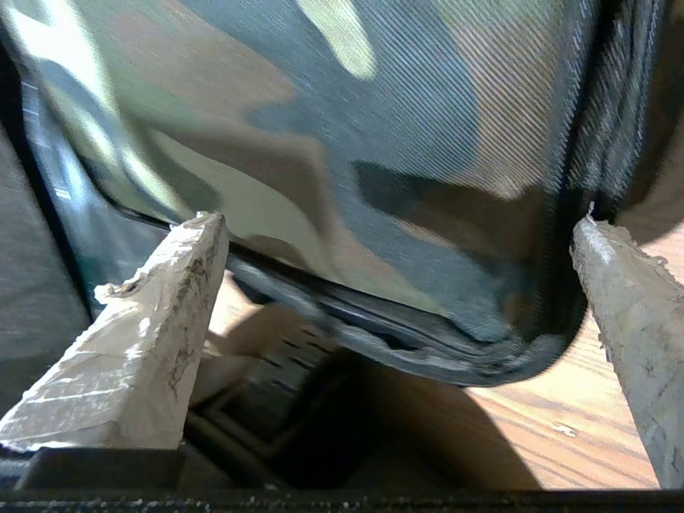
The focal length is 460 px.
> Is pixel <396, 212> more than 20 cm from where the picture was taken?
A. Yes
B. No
B. No
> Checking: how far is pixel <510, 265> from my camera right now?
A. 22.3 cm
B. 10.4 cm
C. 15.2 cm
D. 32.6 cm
C. 15.2 cm
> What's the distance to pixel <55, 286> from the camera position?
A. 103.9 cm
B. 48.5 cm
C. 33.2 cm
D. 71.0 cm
D. 71.0 cm
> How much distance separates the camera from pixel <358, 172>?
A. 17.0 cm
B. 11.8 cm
A. 17.0 cm
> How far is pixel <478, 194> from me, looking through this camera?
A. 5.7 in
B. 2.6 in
A. 5.7 in
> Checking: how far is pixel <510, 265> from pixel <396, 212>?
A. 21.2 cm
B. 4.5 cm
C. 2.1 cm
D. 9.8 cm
B. 4.5 cm
